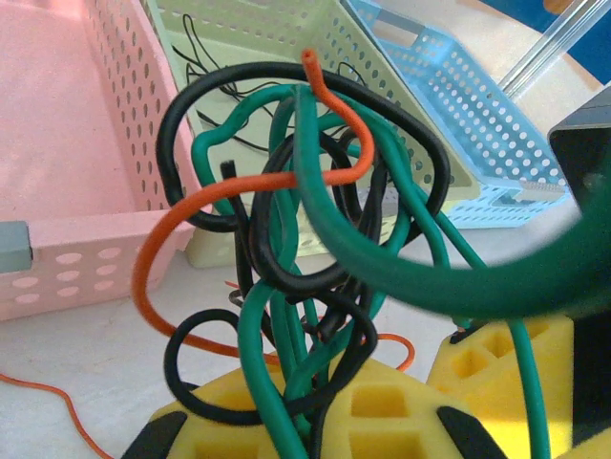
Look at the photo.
Between the spot at <73, 229> and the spot at <154, 285>, the one that lies farther from the camera is the spot at <154, 285>.
The distance from the camera to the spot at <317, 443> is 6 cm.
The camera sees the spot at <52, 175> at a depth of 22 cm.
The distance from the camera to the spot at <577, 72> is 67 cm.
A straight line from the spot at <40, 360> to the spot at <73, 229> would be 8 cm long.
From where the picture was taken, the spot at <481, 210> is about 35 cm away.
